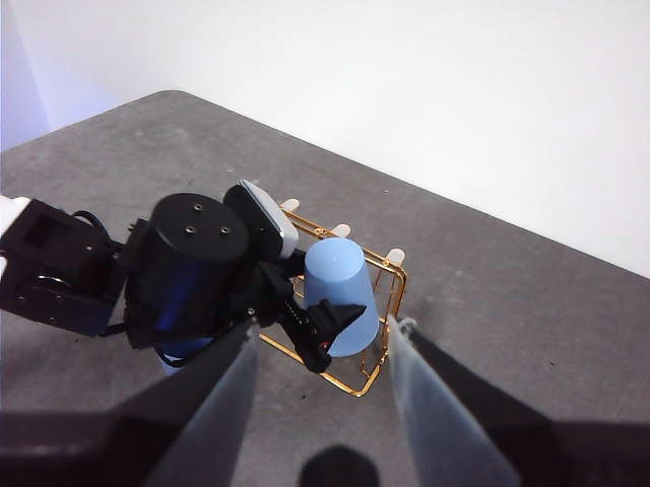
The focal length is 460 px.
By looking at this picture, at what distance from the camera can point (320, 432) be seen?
0.529m

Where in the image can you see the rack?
(391,293)

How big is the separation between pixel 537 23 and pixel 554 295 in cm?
41.3

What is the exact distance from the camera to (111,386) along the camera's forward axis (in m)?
0.544

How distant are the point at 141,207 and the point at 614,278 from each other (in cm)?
81.3

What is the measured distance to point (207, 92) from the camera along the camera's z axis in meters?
1.086

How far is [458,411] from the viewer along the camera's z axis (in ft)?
0.281

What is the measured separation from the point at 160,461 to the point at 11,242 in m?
0.268

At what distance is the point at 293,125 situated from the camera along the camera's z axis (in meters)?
1.014

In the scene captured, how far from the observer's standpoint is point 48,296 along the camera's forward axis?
290mm

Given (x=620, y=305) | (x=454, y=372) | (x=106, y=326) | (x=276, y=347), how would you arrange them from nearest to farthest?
(x=454, y=372) → (x=106, y=326) → (x=276, y=347) → (x=620, y=305)

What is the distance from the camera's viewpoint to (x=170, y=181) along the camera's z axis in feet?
2.792

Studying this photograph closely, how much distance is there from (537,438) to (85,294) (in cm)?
30.5

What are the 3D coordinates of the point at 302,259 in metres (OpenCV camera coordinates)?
(-0.023, 0.013, 0.348)

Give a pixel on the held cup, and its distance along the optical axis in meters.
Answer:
[341,289], 0.334 meters

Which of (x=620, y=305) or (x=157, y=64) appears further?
(x=157, y=64)

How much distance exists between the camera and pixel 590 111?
0.700 meters

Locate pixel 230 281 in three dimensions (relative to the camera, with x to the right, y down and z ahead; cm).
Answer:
(-6.7, 2.6, 29.7)

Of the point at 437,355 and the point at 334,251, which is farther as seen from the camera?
the point at 334,251
